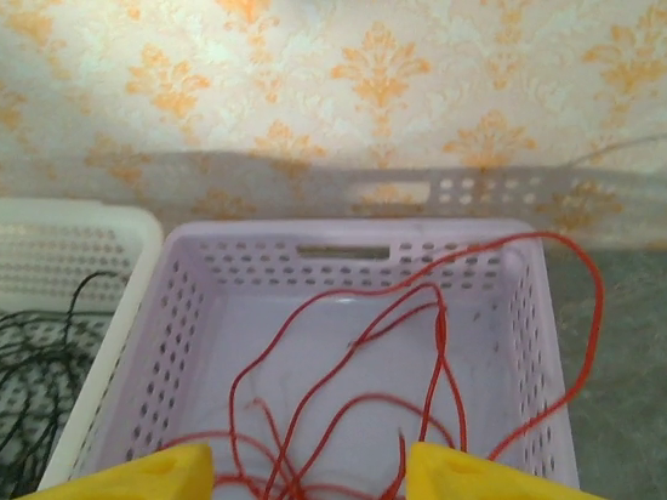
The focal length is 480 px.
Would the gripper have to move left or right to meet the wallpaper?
right

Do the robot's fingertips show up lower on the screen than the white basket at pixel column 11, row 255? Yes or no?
yes

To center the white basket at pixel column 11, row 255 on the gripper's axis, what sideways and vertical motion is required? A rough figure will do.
25cm left / 8cm down

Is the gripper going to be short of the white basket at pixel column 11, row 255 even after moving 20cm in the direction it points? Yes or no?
yes

